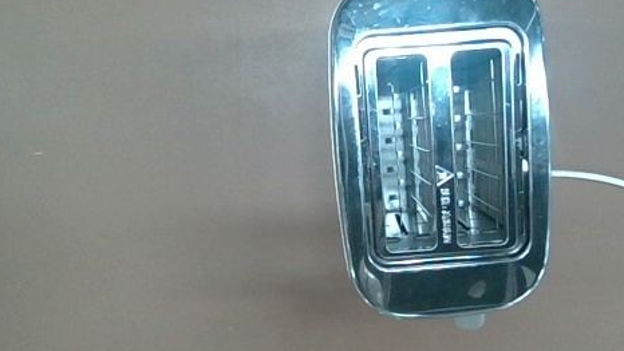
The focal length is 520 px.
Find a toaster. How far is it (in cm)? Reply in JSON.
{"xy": [441, 141], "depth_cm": 37.0}
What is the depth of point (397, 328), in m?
0.578
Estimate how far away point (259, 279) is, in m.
0.569
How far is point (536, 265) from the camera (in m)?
0.382
